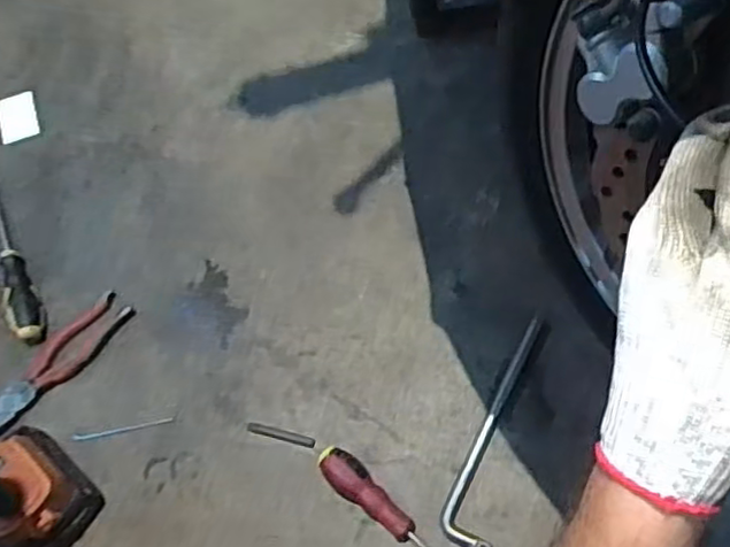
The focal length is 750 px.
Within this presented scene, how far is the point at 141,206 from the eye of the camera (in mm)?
963

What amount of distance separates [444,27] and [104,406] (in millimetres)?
609

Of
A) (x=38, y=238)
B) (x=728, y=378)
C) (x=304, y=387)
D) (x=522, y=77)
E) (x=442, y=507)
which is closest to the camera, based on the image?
(x=728, y=378)

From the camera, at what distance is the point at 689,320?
8.93 inches

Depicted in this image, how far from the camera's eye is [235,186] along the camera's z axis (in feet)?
3.09

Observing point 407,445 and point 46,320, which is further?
point 46,320

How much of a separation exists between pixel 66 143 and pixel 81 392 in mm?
322

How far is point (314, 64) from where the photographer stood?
1.00 meters

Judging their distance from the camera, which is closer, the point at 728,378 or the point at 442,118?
the point at 728,378

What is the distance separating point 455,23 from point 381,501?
0.60 metres

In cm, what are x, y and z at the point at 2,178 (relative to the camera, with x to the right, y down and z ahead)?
(-43.5, -11.7, 102.0)

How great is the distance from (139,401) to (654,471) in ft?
2.32

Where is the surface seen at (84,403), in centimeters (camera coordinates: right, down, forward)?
(-29.6, 14.1, 88.3)

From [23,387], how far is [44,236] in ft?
0.59

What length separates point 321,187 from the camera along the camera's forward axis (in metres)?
0.93

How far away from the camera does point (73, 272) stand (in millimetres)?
930

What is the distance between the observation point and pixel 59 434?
876 mm

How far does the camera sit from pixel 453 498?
0.77 metres

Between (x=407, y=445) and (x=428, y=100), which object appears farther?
(x=428, y=100)

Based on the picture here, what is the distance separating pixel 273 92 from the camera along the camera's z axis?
3.215ft

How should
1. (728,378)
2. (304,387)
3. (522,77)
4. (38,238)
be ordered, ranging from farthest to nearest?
1. (38,238)
2. (304,387)
3. (522,77)
4. (728,378)

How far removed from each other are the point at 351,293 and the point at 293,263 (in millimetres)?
81

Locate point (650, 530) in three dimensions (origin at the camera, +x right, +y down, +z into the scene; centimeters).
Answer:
(9.6, 8.7, 24.3)
